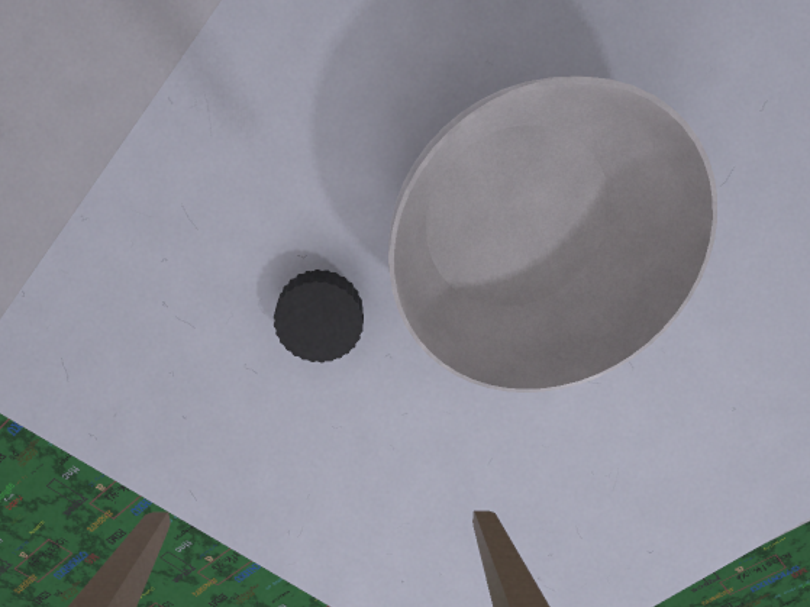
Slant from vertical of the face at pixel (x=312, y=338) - 90 deg
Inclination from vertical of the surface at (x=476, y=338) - 27 deg
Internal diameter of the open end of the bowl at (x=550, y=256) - 10.1 centimeters
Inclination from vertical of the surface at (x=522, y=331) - 35 deg
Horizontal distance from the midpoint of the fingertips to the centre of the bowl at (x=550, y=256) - 8.4 centimeters
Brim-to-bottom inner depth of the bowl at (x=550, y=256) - 4.1 centimeters
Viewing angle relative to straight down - 24 deg
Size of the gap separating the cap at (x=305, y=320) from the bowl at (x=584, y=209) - 2.2 centimeters
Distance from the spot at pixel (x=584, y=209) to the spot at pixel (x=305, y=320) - 11.7 centimeters
